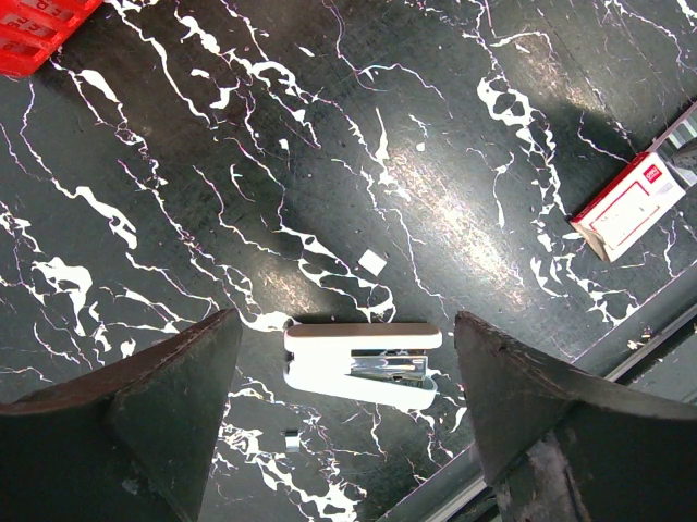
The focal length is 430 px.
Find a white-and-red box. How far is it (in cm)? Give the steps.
Pixel: (645, 189)
Edges: (608, 185), (649, 227)
Size in the image = sqrt((649 - 608)^2 + (227 - 185)^2) = 59 px
Actual size: about 4.1 cm
Distance from the camera = focal length * actual size / size in the image = 430 * 4.1 / 59 = 29.9 cm
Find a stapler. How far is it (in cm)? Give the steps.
Pixel: (362, 361)
Edges: (286, 366), (427, 366)
Size in the image = 427 - 286 = 141 px
Actual size: about 9.4 cm
Distance from the camera = focal length * actual size / size in the image = 430 * 9.4 / 141 = 28.7 cm
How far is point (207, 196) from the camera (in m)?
0.282
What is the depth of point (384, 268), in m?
0.297
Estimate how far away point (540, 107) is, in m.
0.282
